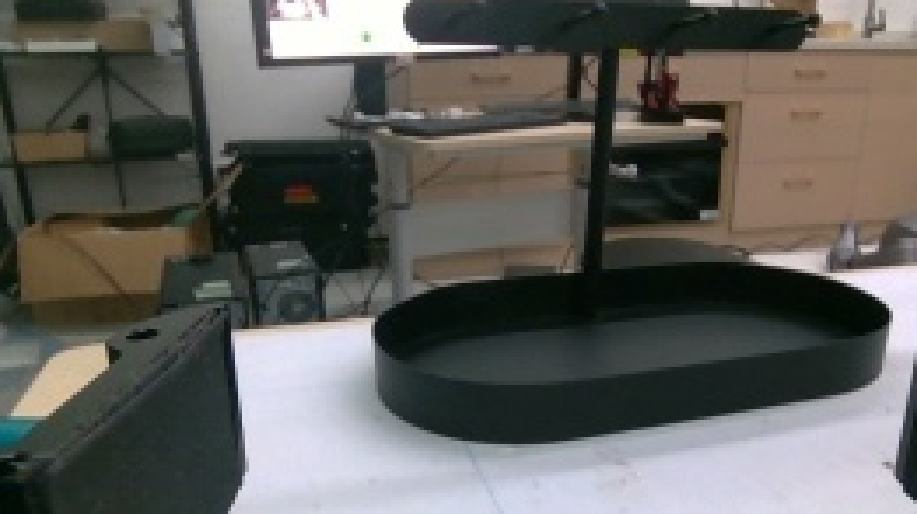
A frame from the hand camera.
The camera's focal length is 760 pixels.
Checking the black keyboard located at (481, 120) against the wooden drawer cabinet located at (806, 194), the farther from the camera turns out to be the wooden drawer cabinet.
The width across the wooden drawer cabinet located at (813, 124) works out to 252 mm.
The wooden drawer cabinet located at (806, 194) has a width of 249 mm.
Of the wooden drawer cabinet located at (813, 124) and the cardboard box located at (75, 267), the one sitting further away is the wooden drawer cabinet.
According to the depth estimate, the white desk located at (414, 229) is 1983 mm from the camera.
